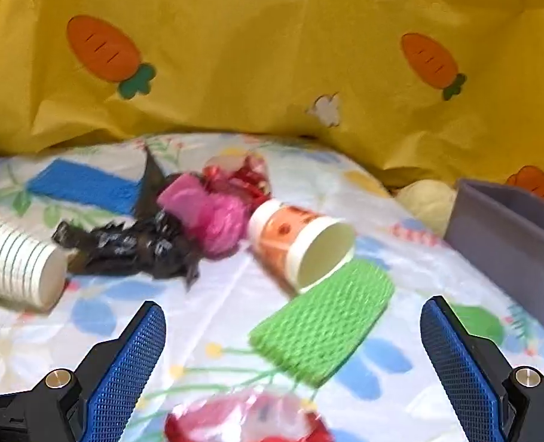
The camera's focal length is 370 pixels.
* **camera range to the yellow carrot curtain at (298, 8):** 0.41 m
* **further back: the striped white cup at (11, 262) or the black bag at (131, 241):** the black bag
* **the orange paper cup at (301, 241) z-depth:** 0.28 m
